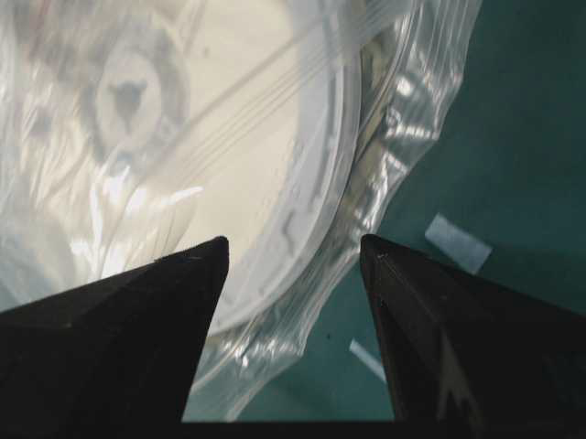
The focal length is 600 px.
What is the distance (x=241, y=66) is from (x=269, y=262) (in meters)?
0.068

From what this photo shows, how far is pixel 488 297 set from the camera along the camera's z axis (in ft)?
0.317

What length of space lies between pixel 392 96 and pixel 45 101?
0.164 metres

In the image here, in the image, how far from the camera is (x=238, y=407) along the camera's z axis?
0.224 meters

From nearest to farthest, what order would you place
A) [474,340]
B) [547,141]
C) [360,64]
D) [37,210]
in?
[474,340] < [547,141] < [360,64] < [37,210]

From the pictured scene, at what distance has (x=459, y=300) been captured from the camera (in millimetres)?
96

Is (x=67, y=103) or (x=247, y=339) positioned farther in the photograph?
(x=67, y=103)

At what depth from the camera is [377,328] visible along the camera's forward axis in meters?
0.135

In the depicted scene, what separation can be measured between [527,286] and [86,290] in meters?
0.114

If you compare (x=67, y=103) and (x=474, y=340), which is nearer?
(x=474, y=340)

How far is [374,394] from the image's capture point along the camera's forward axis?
7.48 inches

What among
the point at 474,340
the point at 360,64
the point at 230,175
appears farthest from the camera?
the point at 230,175

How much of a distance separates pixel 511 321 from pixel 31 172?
24.5 centimetres

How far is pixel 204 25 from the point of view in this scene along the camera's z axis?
0.681ft

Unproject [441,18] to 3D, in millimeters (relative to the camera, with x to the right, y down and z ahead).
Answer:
(42, -58, 163)

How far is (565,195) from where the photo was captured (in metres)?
0.152

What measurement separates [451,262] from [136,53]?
141 millimetres

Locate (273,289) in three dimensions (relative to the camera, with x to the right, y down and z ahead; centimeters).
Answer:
(-0.6, 2.1, 20.8)

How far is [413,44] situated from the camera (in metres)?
0.169

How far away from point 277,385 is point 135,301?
122mm

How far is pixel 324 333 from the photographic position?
0.652 ft

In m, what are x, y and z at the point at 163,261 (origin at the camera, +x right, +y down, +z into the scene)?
(-0.027, 0.007, 0.128)

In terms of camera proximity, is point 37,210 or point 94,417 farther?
point 37,210
